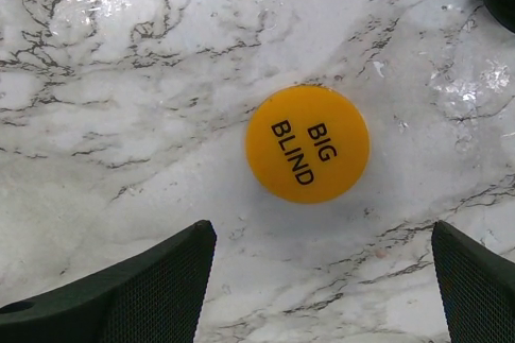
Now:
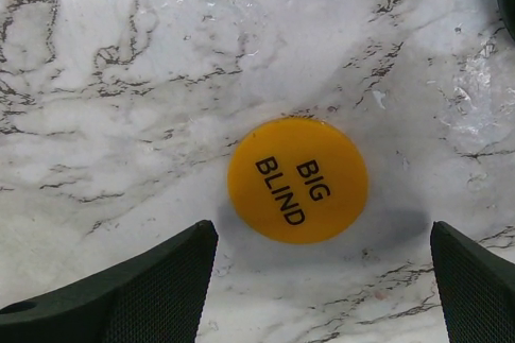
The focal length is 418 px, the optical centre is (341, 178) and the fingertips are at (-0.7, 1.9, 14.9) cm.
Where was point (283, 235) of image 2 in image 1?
[293, 195]
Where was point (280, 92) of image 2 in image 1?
[294, 63]
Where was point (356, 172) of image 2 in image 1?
[359, 135]
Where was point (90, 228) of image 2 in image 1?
[116, 194]
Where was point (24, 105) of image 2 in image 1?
[65, 76]
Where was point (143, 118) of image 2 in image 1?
[171, 87]
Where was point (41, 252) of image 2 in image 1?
[68, 218]
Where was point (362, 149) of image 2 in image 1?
[364, 113]
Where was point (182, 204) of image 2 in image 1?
[202, 168]
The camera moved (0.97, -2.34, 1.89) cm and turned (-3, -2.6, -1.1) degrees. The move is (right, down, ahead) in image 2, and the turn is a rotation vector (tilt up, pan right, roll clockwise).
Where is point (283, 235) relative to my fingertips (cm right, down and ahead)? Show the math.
In image 1: (293, 195)
Lens distortion: small
With the camera's turn undone = (293, 195) rotated by (3, 2.6, 1.1) degrees = (312, 172)
Disparity in y = 172 - 235 = -63 px
Pixels from centre = 172 - 178 = -6 px
Depth = (focal length · move down - pixels from centre · move ahead) / disparity = (418 · (-2.34) - (-6) · 1.89) / (-63) = (-978.12 - (-11.34)) / (-63) = -966.78 / (-63) = 15.3 cm
Right of the camera = (x - centre x) · depth / focal length = (283 - 341) · 15.3 / 418 = -2.1 cm
Down from the camera = (y - centre y) · depth / focal length = (235 - 178) · 15.3 / 418 = 2.1 cm
Offset = (right, down, depth) - fingertips = (-2.1, 2.1, 15.3) - (-0.7, 1.9, 14.9) = (-1.4, 0.2, 0.4) cm
Between the fingers? yes
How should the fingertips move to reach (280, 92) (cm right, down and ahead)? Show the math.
In image 1: (294, 63)
Lens distortion: small
With the camera's turn undone = (294, 63) rotated by (3, 2.6, 1.1) degrees = (315, 39)
Disparity in y = 39 - 92 = -53 px
Pixels from centre = 39 - 178 = -139 px
Depth = (focal length · move down - pixels from centre · move ahead) / disparity = (418 · (-2.34) - (-139) · 1.89) / (-53) = (-978.12 - (-262.71)) / (-53) = -715.41 / (-53) = 13.5 cm
Right of the camera = (x - centre x) · depth / focal length = (280 - 341) · 13.5 / 418 = -2.0 cm
Down from the camera = (y - centre y) · depth / focal length = (92 - 178) · 13.5 / 418 = -2.8 cm
Offset = (right, down, depth) - fingertips = (-2.0, -2.8, 13.5) - (-0.7, 1.9, 14.9) = (-1.3, -4.7, -1.4) cm
Between the fingers? no
